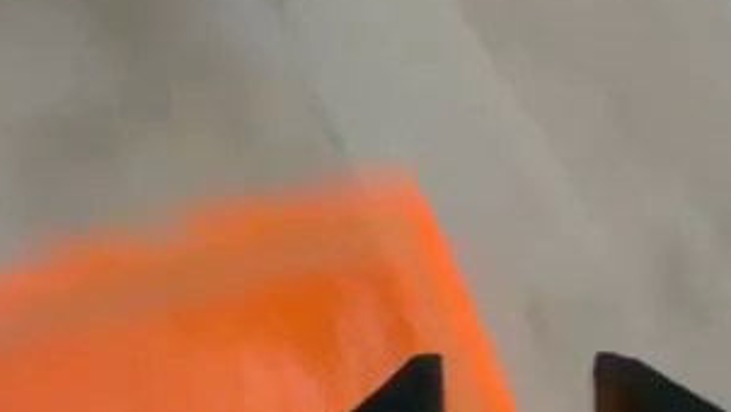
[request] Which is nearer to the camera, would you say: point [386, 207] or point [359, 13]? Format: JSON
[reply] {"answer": "point [386, 207]"}
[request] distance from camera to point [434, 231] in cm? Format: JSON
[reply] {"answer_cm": 33.8}
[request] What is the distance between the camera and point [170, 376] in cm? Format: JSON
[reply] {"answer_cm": 30.5}
